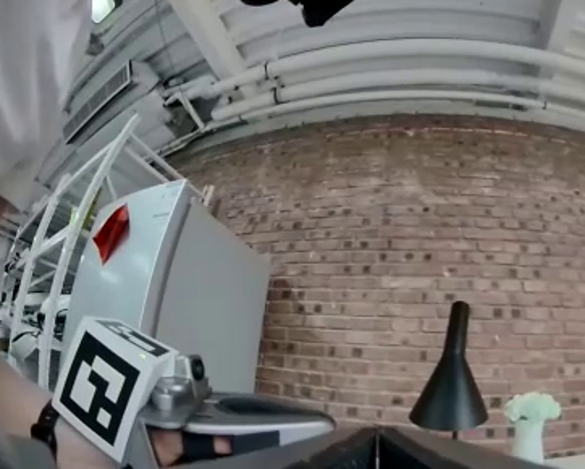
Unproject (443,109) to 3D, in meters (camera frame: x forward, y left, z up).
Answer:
(1.334, -0.870, 0.851)

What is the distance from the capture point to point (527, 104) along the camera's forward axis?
97.7 cm

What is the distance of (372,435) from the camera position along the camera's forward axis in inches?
3.08

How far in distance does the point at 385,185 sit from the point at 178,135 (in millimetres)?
1728

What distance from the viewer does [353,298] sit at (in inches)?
37.79

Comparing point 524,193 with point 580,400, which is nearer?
point 580,400

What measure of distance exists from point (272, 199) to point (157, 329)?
3.173 feet

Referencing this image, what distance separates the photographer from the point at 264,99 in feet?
5.12

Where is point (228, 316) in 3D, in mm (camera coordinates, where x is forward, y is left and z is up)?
(841, 229, -268)

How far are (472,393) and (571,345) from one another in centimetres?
78.9

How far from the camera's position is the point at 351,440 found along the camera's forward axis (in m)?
0.08

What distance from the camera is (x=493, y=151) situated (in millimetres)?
1051

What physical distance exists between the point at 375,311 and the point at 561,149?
1.48 meters

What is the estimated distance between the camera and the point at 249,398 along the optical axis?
7.12 inches

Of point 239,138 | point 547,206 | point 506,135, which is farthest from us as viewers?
point 239,138

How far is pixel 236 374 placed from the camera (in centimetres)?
82.2

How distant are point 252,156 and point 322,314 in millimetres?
1202

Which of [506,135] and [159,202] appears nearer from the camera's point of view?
[159,202]

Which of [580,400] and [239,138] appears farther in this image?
[239,138]

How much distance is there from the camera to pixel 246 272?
0.96m

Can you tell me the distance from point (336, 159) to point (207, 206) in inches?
33.77

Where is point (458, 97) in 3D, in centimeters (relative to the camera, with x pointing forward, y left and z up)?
(115.7, -85.3, 84.3)

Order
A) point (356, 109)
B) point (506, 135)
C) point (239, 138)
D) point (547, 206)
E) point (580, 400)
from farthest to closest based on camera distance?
point (239, 138), point (356, 109), point (506, 135), point (547, 206), point (580, 400)
